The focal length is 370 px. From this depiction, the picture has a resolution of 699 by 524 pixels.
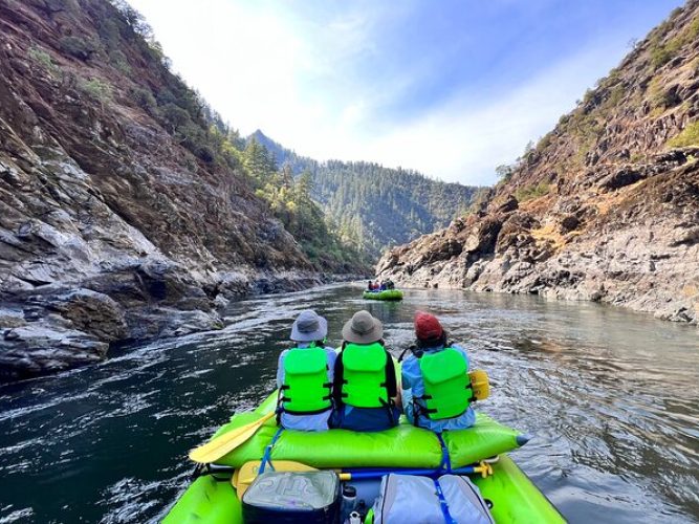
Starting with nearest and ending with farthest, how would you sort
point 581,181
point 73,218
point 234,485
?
point 234,485
point 73,218
point 581,181

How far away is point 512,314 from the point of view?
18.5 metres

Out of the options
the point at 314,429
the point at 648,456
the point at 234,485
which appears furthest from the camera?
the point at 648,456

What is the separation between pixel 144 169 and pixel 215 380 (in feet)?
79.3

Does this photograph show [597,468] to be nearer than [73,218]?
Yes

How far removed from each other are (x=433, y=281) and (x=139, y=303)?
119ft

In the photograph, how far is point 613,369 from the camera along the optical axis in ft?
28.1

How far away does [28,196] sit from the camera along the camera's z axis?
42.3ft

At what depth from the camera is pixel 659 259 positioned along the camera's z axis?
65.7 ft

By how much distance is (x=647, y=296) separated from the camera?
1904cm

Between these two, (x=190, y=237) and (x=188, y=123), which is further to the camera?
(x=188, y=123)

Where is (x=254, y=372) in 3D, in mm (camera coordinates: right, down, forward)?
(-2350, 2722, 9114)

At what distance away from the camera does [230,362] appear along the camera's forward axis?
1002cm

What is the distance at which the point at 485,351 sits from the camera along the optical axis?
1098 centimetres

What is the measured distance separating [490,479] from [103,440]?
550 cm

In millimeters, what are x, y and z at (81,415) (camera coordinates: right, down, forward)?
(-4734, 2708, 6517)

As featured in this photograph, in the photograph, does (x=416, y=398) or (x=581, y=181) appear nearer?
(x=416, y=398)

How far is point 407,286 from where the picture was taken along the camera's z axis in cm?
4769

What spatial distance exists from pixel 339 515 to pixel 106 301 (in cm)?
1135

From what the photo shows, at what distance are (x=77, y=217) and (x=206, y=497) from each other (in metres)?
15.9

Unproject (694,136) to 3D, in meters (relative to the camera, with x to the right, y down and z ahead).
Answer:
(30.18, -10.96, 32.61)

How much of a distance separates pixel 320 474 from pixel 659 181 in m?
31.3

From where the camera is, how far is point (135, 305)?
1347 centimetres
